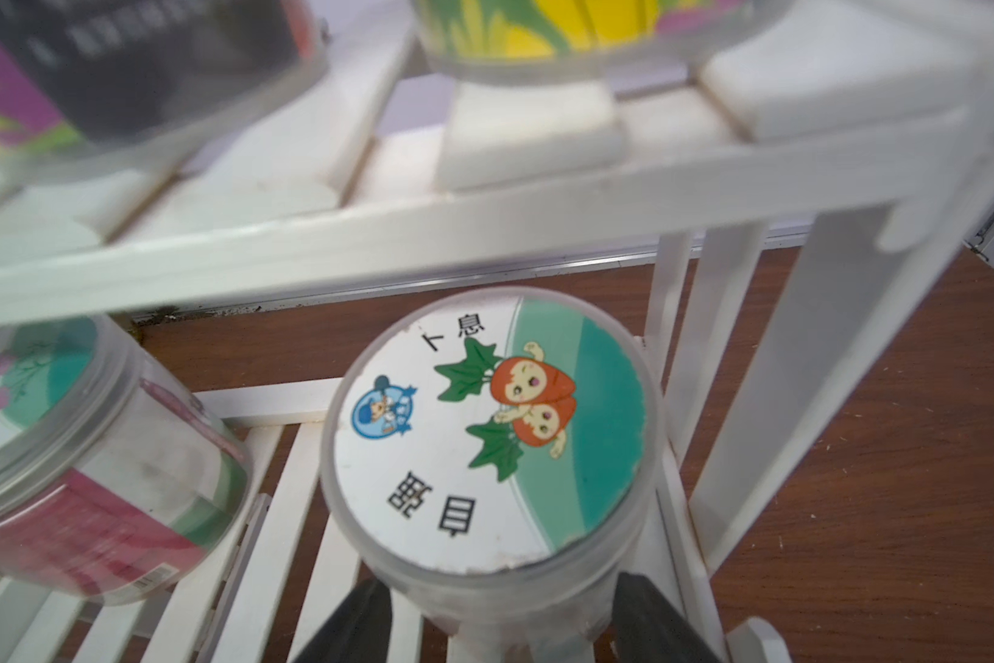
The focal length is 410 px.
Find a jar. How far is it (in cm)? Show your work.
Location: (488, 460)
Endpoints: (333, 402), (642, 522)
Size in pixels = √((642 - 333)² + (522 - 402)²) = 331 px
Real size ≈ 8.4 cm
Distance from the camera = focal length × real size / size in pixels = 410 × 8.4 / 331 = 10.4 cm
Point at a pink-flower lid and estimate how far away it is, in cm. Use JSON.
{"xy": [1, 364], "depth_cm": 14.7}
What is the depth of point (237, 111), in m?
0.060
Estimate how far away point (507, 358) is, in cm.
11.6
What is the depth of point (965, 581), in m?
0.241
